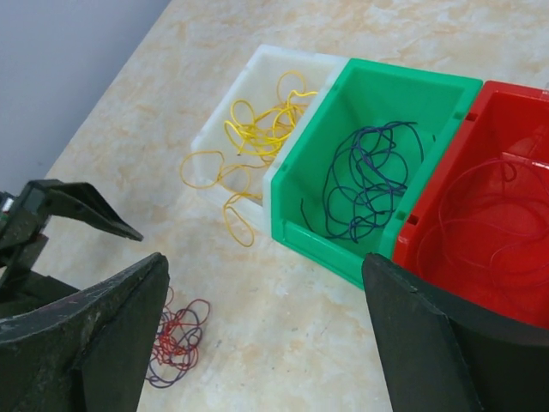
[request] To retreat from the green plastic bin at x=382, y=93, should a gripper at the image's centre head right or left in the picture?
[reply] left
[request] Assuming x increases rightward, does the green plastic bin at x=382, y=93 have a smaller x-coordinate than the image's centre pixel?
[reply] no
